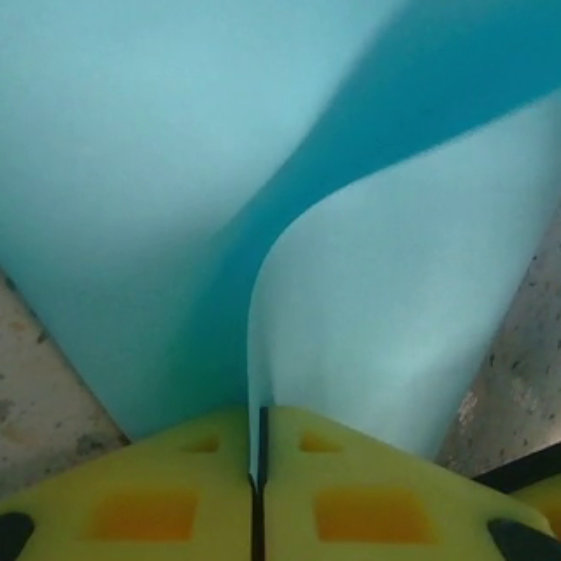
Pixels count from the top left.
How far am I from the paper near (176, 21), measured at the fingertips? It measures 0.057 m.
